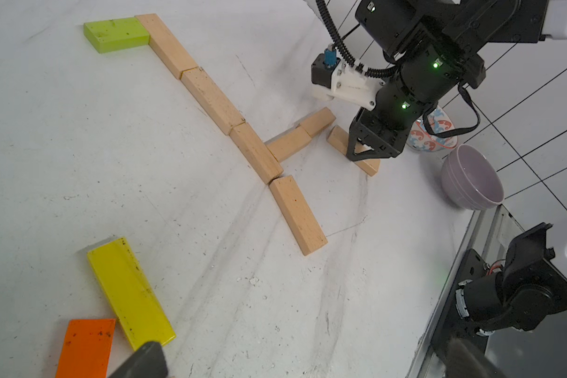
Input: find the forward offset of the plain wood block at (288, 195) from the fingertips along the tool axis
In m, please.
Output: 0.263 metres ahead.
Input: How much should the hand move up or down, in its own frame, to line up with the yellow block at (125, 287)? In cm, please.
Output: In the gripper's own frame, the vertical correction needed to align with the yellow block at (125, 287) is 9.5 centimetres down.
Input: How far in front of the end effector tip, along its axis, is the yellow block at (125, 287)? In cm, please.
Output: 12.1 centimetres from the fingertips.
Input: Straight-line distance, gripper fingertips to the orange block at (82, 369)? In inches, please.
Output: The orange block at (82, 369) is 7.9 inches away.
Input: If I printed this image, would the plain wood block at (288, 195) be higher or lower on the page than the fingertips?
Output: The plain wood block at (288, 195) is higher in the image.
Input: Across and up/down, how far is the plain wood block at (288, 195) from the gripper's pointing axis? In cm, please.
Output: To line the gripper up with the plain wood block at (288, 195) in its own frame, it should move 1.2 centimetres to the left and 10.0 centimetres down.
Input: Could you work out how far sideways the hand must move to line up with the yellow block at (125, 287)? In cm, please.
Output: 13.5 centimetres to the left to line up with the yellow block at (125, 287).
